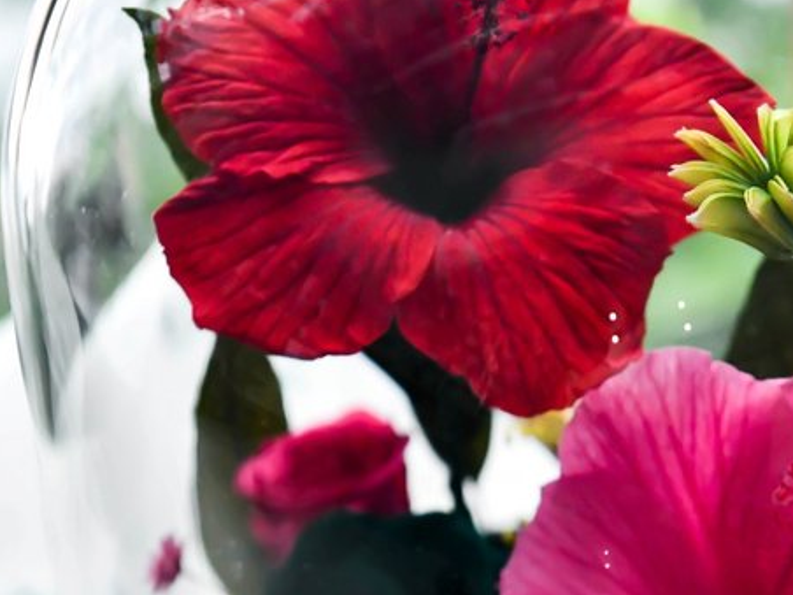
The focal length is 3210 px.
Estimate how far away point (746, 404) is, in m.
0.439
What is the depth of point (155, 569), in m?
0.517
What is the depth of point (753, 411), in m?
0.438
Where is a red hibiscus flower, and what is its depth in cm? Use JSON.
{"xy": [437, 137], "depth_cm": 45.5}
